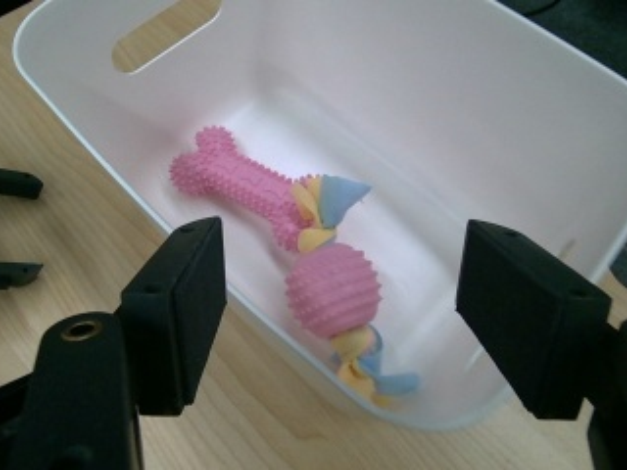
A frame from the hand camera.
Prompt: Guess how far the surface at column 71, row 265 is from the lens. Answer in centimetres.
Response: Somewhere near 30.1 centimetres.

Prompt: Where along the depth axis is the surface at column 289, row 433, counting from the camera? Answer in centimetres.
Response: Around 26.0 centimetres.

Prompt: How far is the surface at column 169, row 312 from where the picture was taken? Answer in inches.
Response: Looks like 2.7 inches.

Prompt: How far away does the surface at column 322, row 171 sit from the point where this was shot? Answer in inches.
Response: It's roughly 12.9 inches from the lens.

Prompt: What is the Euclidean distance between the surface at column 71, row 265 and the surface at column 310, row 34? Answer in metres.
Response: Approximately 0.238 metres.

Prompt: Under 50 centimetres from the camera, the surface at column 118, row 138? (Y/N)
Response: Y

